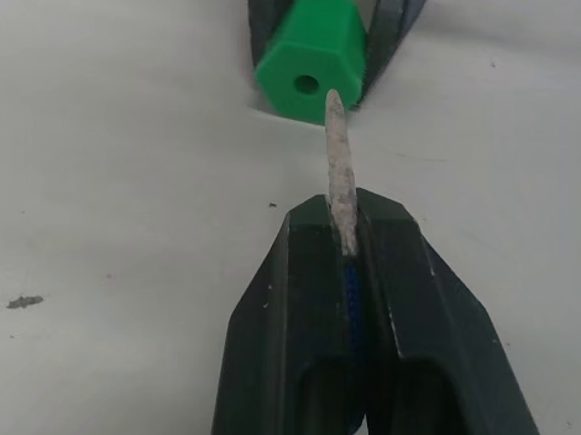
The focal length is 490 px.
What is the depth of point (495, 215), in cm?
14.3
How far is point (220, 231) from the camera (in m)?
0.134
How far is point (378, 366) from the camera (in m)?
0.061
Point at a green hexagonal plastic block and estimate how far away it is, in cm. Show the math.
Location: (314, 56)
Opposite edges: (267, 49), (363, 66)
Size in pixels = √((363 − 267)² + (66 − 49)²) = 97 px
True size ≈ 3.1 cm
Distance = focal length × true size / size in pixels = 490 × 3.1 / 97 = 15.7 cm
